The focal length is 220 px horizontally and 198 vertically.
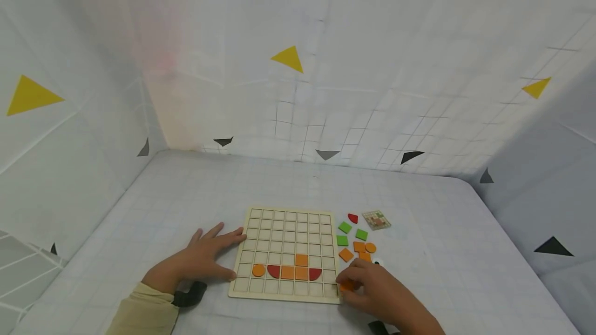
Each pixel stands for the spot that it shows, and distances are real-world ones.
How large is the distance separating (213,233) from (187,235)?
0.187 ft

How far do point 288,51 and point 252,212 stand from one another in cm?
41.2

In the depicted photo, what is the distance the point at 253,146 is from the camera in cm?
68.6

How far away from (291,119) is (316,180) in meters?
0.215

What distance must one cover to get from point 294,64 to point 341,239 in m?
0.452

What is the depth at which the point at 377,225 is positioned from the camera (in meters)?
0.566

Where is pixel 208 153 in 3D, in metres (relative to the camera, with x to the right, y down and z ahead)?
(-0.267, -0.055, 0.711)

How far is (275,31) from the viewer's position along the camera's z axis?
0.425 m

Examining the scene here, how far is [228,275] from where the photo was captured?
0.419 m

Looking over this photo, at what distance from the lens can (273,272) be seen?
451 mm

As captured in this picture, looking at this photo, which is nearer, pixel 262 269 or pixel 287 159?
pixel 262 269

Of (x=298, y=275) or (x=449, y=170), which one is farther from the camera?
(x=449, y=170)

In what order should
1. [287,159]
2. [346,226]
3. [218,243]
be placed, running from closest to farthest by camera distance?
[218,243], [346,226], [287,159]

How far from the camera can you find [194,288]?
399mm

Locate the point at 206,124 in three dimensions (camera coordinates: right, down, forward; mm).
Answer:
(-235, -136, 613)

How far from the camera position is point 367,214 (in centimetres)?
58.7

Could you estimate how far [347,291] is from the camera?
0.404 m

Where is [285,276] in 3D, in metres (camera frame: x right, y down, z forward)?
(-0.012, 0.240, 0.446)

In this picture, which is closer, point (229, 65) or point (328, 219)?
point (229, 65)

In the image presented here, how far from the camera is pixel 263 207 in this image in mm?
567

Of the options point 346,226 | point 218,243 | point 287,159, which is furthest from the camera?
point 287,159

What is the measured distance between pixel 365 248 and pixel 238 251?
0.941 ft

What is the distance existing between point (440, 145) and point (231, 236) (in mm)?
643
